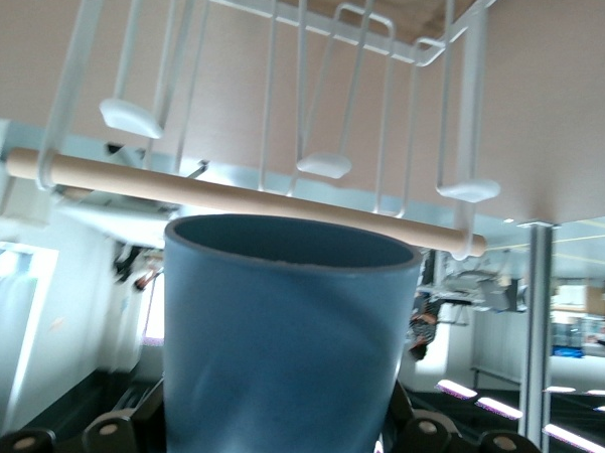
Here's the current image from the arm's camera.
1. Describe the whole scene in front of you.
The view appears upside down, with ceiling lights near the bottom and a beige surface at the top. A blue cup is between the dark gripper fingers, close to a white wire rack with a light wooden bar. A bright, blurry indoor room with people and furniture is visible in the background.
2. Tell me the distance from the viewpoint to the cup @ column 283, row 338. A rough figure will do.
About 9 cm
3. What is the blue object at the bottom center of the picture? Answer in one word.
Cup
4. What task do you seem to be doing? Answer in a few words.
Handling a cup at a rack
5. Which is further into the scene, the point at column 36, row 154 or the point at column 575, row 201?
The point at column 575, row 201
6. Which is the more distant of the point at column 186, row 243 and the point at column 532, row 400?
The point at column 532, row 400
